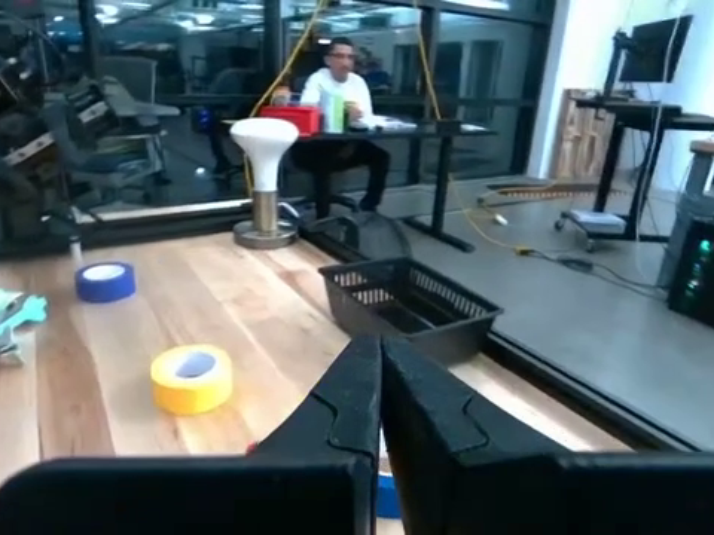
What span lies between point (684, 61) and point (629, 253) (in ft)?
4.39

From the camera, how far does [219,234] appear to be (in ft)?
2.47

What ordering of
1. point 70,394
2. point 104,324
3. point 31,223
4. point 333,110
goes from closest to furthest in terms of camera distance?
point 70,394 → point 104,324 → point 31,223 → point 333,110

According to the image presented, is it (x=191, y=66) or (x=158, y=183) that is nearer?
(x=158, y=183)

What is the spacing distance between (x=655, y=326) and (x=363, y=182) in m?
2.09

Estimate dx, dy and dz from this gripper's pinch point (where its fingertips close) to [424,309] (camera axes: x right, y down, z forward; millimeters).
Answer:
(64, 25, 398)

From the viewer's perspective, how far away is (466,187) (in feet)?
16.16

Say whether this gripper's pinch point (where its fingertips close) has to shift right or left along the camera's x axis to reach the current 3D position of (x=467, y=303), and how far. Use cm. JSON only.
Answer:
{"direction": "right", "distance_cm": 9.8}

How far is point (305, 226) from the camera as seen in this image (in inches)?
29.26

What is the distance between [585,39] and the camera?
15.723 ft

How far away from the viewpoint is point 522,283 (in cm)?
287.2

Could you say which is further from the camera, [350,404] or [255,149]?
[255,149]

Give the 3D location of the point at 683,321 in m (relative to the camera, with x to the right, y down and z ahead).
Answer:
(1.649, 0.275, 2.494)

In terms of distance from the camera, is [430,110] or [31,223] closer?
[31,223]

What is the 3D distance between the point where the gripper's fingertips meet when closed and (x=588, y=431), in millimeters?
318

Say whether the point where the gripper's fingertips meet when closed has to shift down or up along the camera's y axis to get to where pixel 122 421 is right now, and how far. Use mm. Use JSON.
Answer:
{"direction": "down", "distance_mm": 93}

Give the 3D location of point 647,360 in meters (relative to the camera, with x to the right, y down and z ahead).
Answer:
(1.250, 0.401, 2.118)

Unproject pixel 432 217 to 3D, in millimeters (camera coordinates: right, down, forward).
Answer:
(540, -362, 3535)

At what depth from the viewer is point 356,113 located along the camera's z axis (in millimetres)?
2905

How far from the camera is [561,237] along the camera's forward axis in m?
3.68

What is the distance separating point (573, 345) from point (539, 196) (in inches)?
112.77

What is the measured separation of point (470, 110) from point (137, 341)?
4944 mm

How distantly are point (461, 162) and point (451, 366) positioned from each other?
4.93m

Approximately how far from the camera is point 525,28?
4903mm

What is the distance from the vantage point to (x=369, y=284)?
526 millimetres

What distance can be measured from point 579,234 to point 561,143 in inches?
71.14

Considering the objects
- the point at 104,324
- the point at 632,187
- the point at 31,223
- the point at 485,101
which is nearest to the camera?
the point at 104,324
